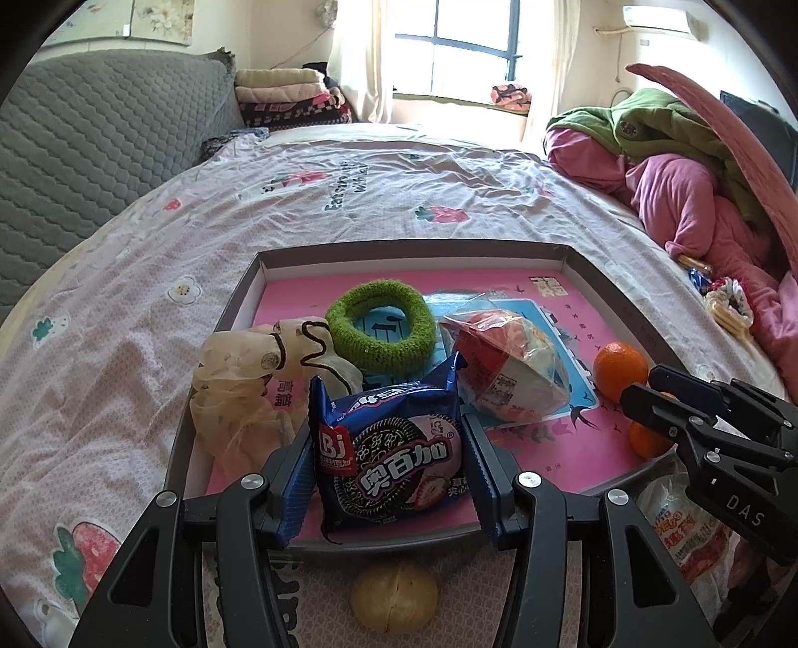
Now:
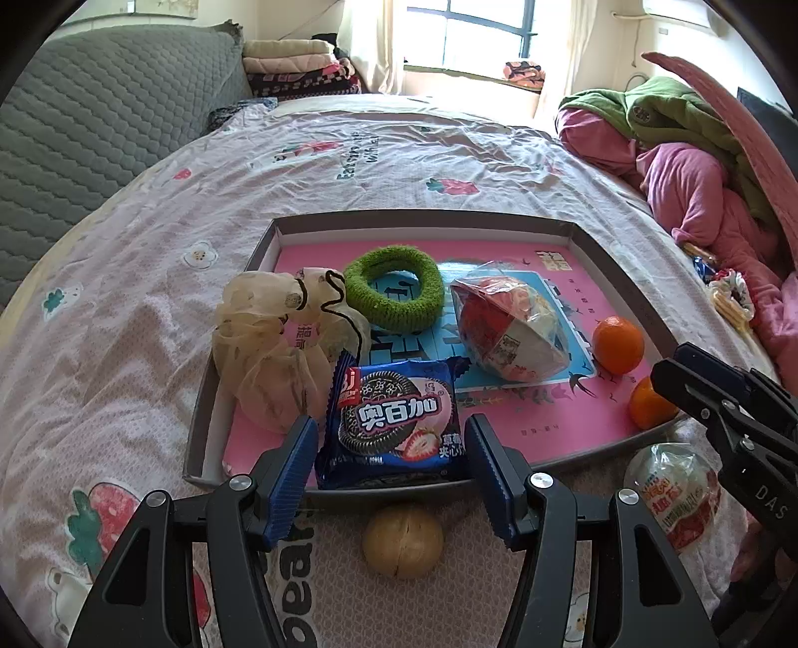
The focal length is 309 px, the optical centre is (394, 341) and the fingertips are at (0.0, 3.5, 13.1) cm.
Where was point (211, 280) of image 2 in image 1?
[195, 316]
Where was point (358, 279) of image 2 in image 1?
[343, 321]
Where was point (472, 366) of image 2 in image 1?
[465, 406]
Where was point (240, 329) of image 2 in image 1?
[218, 395]
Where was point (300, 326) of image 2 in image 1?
[282, 381]
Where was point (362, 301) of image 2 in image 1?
[351, 346]
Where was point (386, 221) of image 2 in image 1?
[375, 252]
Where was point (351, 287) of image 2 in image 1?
[337, 331]
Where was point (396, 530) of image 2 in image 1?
[384, 588]
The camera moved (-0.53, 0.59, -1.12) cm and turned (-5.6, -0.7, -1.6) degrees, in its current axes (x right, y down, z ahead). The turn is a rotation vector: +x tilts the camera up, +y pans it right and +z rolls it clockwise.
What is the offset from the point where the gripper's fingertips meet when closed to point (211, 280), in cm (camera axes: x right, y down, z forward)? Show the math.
In image 1: (195, 316)
Lens distortion: too large to triangulate
Depth by eye ≈ 22.6 cm
Right of the camera ≈ -15.6 cm
Down from the camera ≈ -5.2 cm
Offset = (right, down, depth) − fingertips = (-15.6, -5.2, 22.6) − (0.0, 3.5, 13.1) = (-15.6, -8.7, 9.5) cm
Would the fingertips close on that exact spot? no
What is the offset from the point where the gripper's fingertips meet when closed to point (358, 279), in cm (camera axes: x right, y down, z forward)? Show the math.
In image 1: (343, 321)
Lens distortion: small
With the camera's turn undone = (343, 321) rotated by (5.6, 0.7, 1.6) degrees = (347, 289)
Parallax in x = 347 − 358 = -11 px
Pixels from centre = 347 − 394 = -47 px
Depth = (focal length × move right − pixels from centre × move ahead) / parallax = (309 × (-0.53) − (-47) × (-1.12)) / (-11) = (-163.77 − 52.64) / (-11) = -216.41 / (-11) = 19.7 cm
Right of the camera = (x − centre x) × depth / focal length = (358 − 394) × 19.7 / 309 = -2.3 cm
Down from the camera = (y − centre y) × depth / focal length = (279 − 341) × 19.7 / 309 = -4.0 cm
Offset = (right, down, depth) − fingertips = (-2.3, -4.0, 19.7) − (0.0, 3.5, 13.1) = (-2.3, -7.5, 6.6) cm
Would the fingertips close on that exact spot? no
